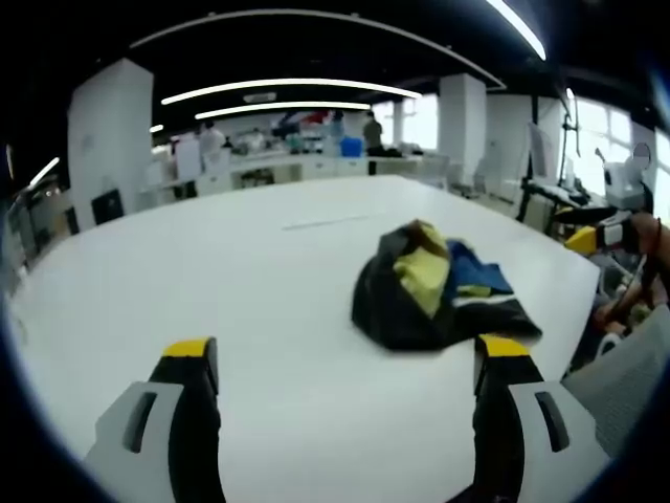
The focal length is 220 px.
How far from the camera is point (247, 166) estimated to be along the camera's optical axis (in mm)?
2201

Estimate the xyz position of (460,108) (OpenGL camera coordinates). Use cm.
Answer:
(224.7, 263.7, -325.2)

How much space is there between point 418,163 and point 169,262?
2608mm

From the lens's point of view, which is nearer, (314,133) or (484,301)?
(484,301)

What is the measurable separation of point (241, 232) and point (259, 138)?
18.362 feet

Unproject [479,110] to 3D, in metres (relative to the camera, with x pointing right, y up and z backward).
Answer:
(2.724, 2.690, -3.206)

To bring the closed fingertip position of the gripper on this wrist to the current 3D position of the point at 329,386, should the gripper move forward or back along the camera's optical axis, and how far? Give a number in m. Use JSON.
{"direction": "forward", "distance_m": 0.056}

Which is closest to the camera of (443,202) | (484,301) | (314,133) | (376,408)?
(376,408)

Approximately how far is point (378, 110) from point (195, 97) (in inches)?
202.51

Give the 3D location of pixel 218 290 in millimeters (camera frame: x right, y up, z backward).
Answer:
(-196, -71, -305)

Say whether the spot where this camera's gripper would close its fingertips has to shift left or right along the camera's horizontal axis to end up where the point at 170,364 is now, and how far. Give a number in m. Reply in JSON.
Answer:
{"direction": "left", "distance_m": 0.069}

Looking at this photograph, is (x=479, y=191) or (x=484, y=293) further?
(x=479, y=191)

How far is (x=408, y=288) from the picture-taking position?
0.241 meters

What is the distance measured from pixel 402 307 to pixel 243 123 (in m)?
6.599

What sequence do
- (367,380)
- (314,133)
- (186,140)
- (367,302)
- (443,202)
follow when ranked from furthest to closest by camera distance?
(314,133)
(186,140)
(443,202)
(367,302)
(367,380)

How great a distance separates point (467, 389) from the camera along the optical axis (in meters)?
0.160

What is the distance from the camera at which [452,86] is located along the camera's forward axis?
3.208 metres

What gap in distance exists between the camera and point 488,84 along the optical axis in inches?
119.31

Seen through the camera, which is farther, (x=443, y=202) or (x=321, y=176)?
(x=321, y=176)

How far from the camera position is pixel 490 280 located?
1.009 feet

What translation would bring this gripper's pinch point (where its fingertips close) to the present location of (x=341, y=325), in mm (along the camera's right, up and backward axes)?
(1, -45, -131)

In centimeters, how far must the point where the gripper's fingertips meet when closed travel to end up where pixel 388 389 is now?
10.8

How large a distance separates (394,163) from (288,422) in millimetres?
3370

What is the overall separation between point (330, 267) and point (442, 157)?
104.88 inches

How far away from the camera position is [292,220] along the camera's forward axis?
58.0cm

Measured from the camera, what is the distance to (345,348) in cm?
22.3

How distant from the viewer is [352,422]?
0.474 ft
